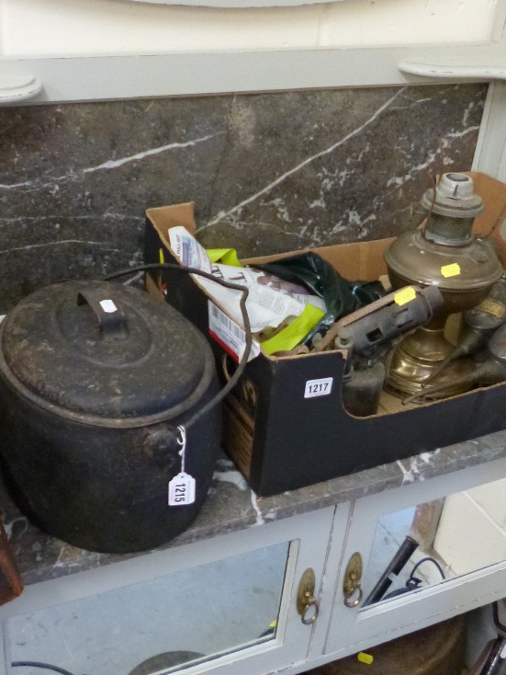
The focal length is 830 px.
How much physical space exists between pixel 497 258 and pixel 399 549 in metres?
0.52

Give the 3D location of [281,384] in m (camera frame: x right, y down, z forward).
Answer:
(0.03, 0.06, 1.01)

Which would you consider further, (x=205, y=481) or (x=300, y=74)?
(x=300, y=74)

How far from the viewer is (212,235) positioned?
1.38 metres

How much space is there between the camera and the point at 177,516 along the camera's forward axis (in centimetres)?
100

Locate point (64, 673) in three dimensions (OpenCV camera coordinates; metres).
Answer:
(-0.27, 0.49, 1.23)

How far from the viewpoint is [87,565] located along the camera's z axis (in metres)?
1.00

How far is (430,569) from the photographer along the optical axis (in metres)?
1.47

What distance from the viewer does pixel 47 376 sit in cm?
92

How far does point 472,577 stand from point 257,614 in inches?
16.4

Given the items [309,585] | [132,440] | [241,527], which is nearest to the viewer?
[132,440]

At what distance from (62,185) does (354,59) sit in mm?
501

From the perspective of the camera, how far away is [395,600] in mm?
1424

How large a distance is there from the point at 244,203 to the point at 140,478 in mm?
594

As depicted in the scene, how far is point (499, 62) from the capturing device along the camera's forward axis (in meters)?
1.41

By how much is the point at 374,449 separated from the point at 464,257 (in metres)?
0.32

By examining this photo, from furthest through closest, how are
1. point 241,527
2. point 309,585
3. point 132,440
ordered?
point 309,585, point 241,527, point 132,440

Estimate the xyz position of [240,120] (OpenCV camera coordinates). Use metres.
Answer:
(-0.02, -0.34, 1.31)

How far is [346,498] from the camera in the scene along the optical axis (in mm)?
1133

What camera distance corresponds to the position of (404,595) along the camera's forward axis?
143 cm

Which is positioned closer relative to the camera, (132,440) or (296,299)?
(132,440)

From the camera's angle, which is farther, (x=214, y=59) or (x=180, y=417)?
(x=214, y=59)

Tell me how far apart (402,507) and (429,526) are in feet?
0.60
